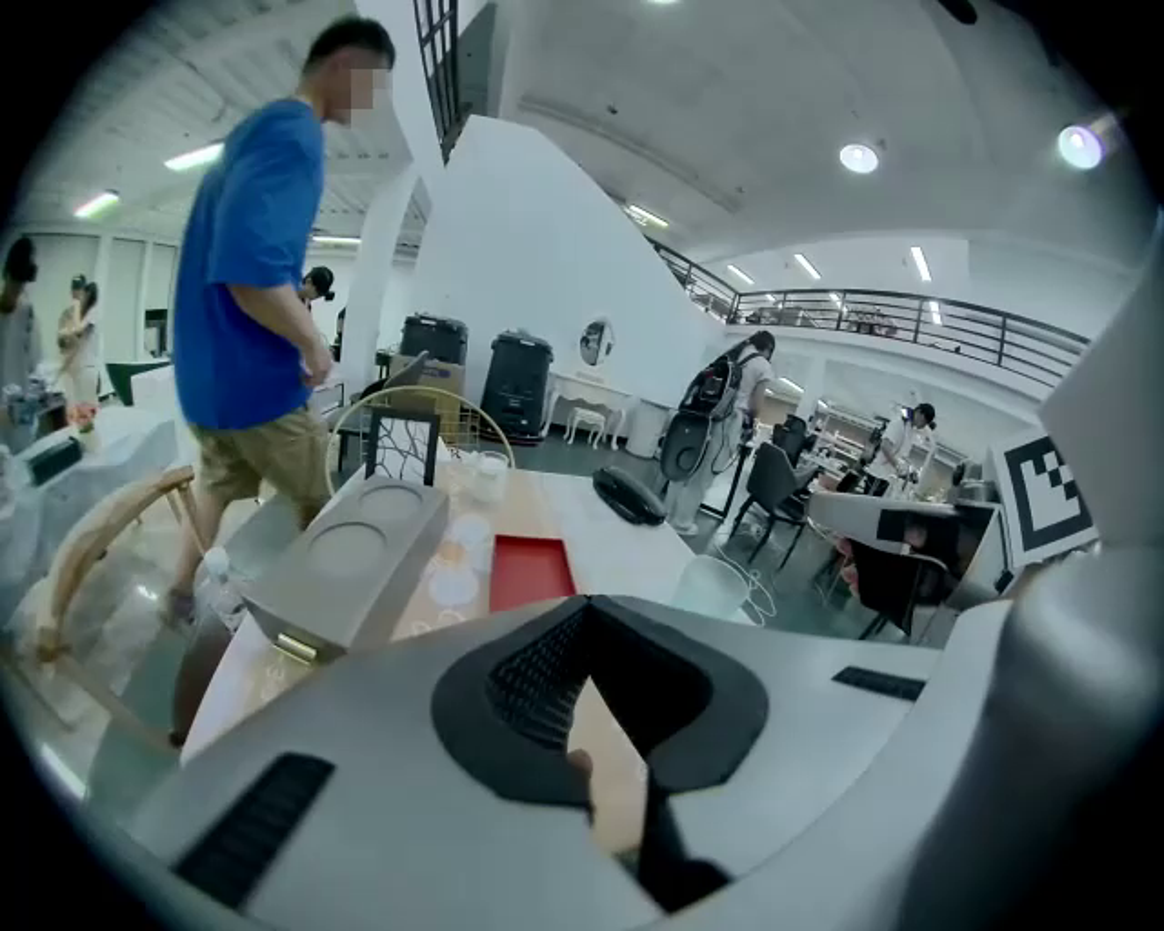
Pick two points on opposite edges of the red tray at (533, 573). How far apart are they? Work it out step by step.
True size ≈ 10.3 cm
Edge pixels: (491, 573), (570, 573)
Apparent size = 570 - 491 = 79 px
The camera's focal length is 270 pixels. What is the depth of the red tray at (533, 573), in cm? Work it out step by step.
Depth = focal length × true size / apparent size = 270 × 10.3 / 79 = 35.2 cm
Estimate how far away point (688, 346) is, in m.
3.600
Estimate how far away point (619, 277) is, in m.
2.935
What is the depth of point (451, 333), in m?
2.080
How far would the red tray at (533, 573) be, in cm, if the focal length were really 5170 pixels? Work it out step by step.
Depth = focal length × true size / apparent size = 5170 × 10.3 / 79 = 674.1 cm
